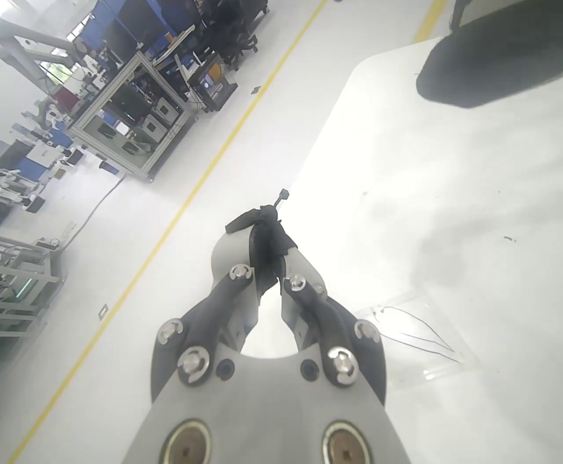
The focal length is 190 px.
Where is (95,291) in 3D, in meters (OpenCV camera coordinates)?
(-1.964, 0.687, 2.194)

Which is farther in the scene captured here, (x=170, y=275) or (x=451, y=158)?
(x=170, y=275)

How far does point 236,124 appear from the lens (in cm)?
227.8

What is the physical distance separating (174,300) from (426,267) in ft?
5.365

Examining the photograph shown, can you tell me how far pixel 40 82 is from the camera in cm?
218.2

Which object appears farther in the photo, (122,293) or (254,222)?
(122,293)

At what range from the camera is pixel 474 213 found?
30.2 cm

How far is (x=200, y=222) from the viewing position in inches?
70.84

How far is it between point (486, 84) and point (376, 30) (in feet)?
8.162

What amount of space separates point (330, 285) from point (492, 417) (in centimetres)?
22.3

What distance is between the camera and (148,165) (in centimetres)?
270.6

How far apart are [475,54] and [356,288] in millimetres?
309

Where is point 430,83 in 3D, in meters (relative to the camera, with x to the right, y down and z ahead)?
(0.087, -0.081, 0.107)

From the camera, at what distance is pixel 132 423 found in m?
1.214

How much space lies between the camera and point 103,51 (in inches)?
94.36

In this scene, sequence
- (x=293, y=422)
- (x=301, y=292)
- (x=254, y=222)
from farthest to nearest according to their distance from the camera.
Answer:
1. (x=254, y=222)
2. (x=301, y=292)
3. (x=293, y=422)

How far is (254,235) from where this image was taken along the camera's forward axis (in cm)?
11.4

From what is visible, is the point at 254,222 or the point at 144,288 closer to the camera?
the point at 254,222

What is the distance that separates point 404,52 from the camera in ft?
1.734

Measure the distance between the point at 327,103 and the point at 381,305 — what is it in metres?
1.782

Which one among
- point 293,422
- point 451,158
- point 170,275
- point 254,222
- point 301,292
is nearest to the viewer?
point 293,422

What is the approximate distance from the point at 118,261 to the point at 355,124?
8.849ft

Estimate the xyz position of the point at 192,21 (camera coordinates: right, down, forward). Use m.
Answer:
(-1.050, -2.818, 2.644)
